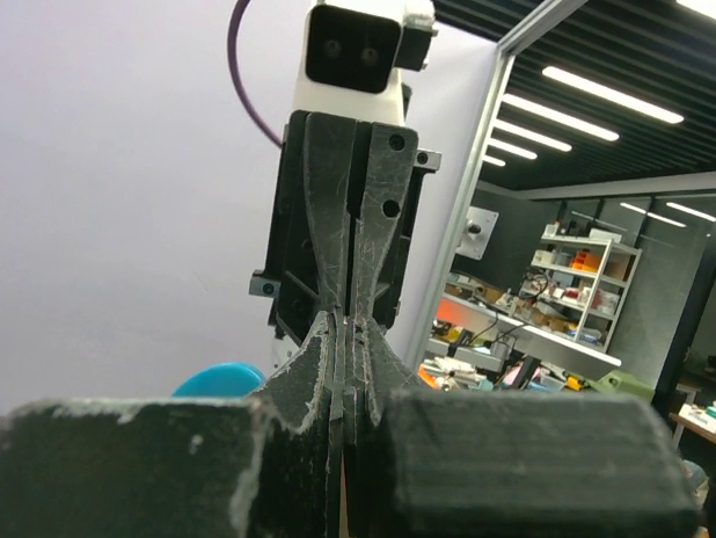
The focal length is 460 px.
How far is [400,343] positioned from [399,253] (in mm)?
710

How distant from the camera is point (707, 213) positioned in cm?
423.8

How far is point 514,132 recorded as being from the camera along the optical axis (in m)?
4.920

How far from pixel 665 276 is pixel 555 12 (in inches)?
180.94

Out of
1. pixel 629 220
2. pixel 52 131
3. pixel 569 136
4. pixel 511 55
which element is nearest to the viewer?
pixel 52 131

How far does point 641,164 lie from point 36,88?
17.505ft

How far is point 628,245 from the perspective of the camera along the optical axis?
489.7cm

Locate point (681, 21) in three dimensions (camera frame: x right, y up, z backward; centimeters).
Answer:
(184.9, 141.3, -257.8)

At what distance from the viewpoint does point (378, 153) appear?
0.206 m

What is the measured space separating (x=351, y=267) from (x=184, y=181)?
72.6 centimetres

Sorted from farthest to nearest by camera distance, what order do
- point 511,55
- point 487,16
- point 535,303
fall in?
point 535,303, point 487,16, point 511,55

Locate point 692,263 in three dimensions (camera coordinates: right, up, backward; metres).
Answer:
(3.135, 0.049, -4.218)

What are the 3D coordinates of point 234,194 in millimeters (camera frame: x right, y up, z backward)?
(-227, 137, -835)

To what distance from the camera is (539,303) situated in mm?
5636

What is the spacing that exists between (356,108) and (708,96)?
4.013m

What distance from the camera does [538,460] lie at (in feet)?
0.103

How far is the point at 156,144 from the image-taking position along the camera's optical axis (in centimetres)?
80.7

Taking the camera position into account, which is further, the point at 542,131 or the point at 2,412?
the point at 542,131

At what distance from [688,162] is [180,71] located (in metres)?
4.977

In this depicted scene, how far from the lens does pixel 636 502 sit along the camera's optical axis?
1.18 inches

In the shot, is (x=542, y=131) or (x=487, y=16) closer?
(x=487, y=16)

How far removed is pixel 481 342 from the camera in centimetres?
107.6

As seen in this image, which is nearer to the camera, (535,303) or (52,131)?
(52,131)
